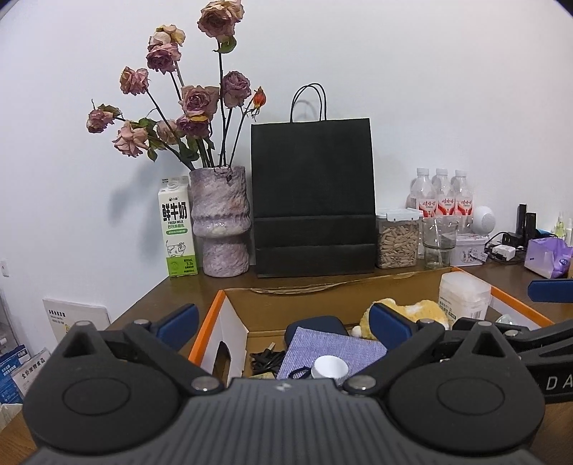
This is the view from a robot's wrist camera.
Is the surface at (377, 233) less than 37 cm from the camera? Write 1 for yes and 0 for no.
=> 0
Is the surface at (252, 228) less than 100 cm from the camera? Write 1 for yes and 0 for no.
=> 1
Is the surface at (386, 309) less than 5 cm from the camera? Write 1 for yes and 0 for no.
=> 0
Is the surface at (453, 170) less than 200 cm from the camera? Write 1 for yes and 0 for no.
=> 1
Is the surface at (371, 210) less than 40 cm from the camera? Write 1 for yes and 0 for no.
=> 0
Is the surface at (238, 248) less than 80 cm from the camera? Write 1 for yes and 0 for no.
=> 1
